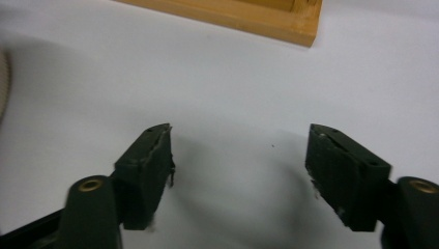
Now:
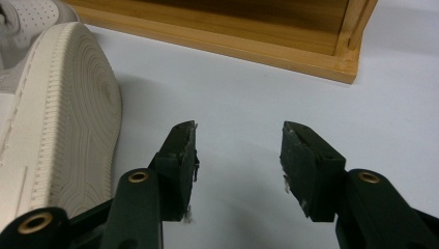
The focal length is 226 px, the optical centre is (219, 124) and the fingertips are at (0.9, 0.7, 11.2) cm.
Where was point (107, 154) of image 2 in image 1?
out of view
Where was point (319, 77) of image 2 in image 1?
[272, 38]
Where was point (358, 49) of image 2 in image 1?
[319, 4]
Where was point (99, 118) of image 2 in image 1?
out of view
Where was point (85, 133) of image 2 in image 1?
out of view
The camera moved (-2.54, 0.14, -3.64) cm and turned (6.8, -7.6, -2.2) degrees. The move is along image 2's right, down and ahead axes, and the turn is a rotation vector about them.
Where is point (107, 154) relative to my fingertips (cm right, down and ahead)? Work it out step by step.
In image 1: out of view, so can't triangulate
Estimated depth ≈ 14.7 cm
Right of the camera = (x - centre x) * depth / focal length = (107 - 219) * 14.7 / 226 = -7.3 cm
Down from the camera = (y - centre y) * depth / focal length = (154 - 124) * 14.7 / 226 = 2.0 cm
Offset = (right, down, depth) - fingertips = (-7.3, 2.0, 14.7) - (0.9, 0.7, 11.2) = (-8.2, 1.3, 3.5) cm
Between the fingers? no
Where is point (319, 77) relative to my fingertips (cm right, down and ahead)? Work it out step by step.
In image 1: (272, 38)
Lens distortion: small
Corrected for the turn = (272, 38) rotated by (-6.8, 7.6, 2.2) degrees = (305, 67)
Disparity in x = 305 - 319 = -14 px
Pixels from centre = 305 - 219 = 86 px
Depth = (focal length * move right - pixels from centre * move ahead) / disparity = (226 * (-2.54) - 86 * (-3.64)) / (-14) = (-574.04 - (-313.04)) / (-14) = -261 / (-14) = 18.6 cm
Right of the camera = (x - centre x) * depth / focal length = (319 - 219) * 18.6 / 226 = 8.2 cm
Down from the camera = (y - centre y) * depth / focal length = (77 - 124) * 18.6 / 226 = -3.9 cm
Offset = (right, down, depth) - fingertips = (8.2, -3.9, 18.6) - (0.9, 0.7, 11.2) = (7.3, -4.6, 7.4) cm
Between the fingers? no
